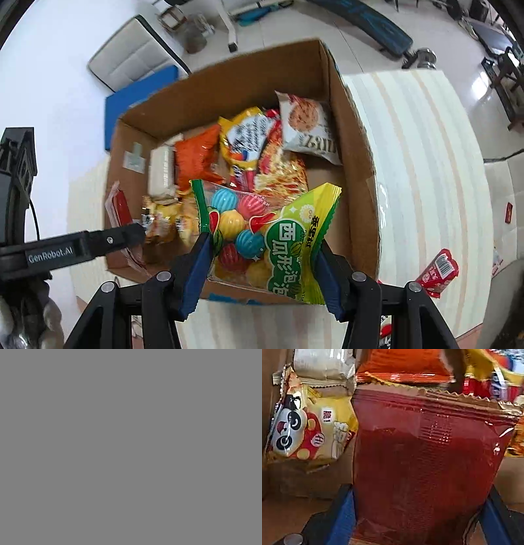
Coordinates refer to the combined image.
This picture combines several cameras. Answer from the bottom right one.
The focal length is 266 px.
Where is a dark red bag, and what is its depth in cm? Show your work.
Location: (426, 470)
Endpoints: (353, 461), (491, 487)
Size in pixels = √((491 - 353)² + (487 - 461)²) = 140 px
Actual size ≈ 5.5 cm
Distance = focal length · actual size / size in pixels = 266 · 5.5 / 140 = 10.4 cm
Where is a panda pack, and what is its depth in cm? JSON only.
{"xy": [310, 427], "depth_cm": 18.8}
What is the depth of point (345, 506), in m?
0.10
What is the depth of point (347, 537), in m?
0.09
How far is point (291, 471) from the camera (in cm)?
22.1
